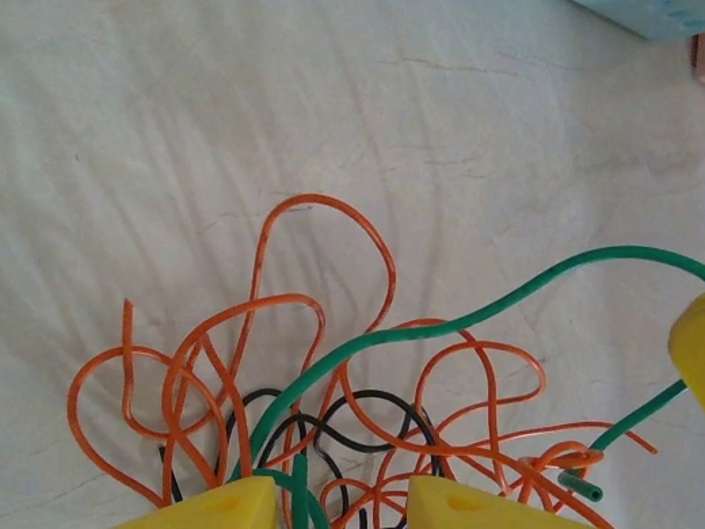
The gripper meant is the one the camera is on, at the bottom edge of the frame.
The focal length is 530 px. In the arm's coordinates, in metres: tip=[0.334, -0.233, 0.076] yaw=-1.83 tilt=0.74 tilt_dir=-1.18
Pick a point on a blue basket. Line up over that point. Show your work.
Blue basket: at (660, 8)
Spot straight below the gripper: (217, 436)
Error right in the picture ~ 0.175 m
Error up in the picture ~ 0.147 m
Picture right, in the arm's axes = (cos(yaw), sin(yaw)) = (cos(-1.83), sin(-1.83)) = (-0.256, -0.967)
Picture up, in the arm's axes = (-sin(yaw), cos(yaw)) = (0.967, -0.256)
Move = error right * picture right + error up * picture up = 0.175 * (-0.256, -0.967) + 0.147 * (0.967, -0.256) = (0.097, -0.207) m
New position = tip + move = (0.334, -0.233) + (0.097, -0.207) = (0.431, -0.440) m
Distance to move = sqrt(0.097**2 + (-0.207)**2) = 0.229 m
Already lined up (within 0.02 m)? 0.229 >= 0.02, so no
